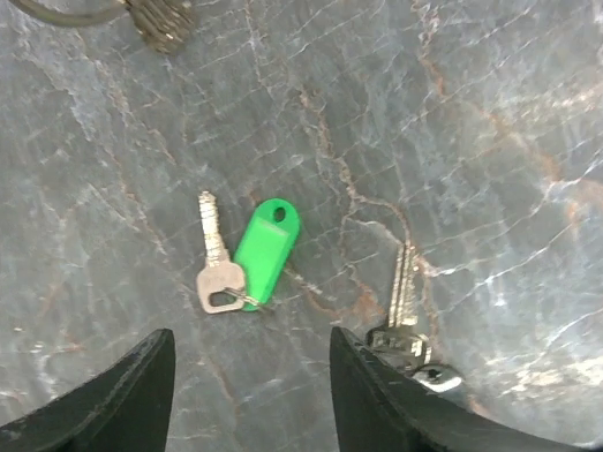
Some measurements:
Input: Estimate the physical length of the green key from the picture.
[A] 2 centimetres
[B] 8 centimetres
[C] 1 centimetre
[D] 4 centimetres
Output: [D]
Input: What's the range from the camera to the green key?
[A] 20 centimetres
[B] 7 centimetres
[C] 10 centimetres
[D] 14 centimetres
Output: [A]
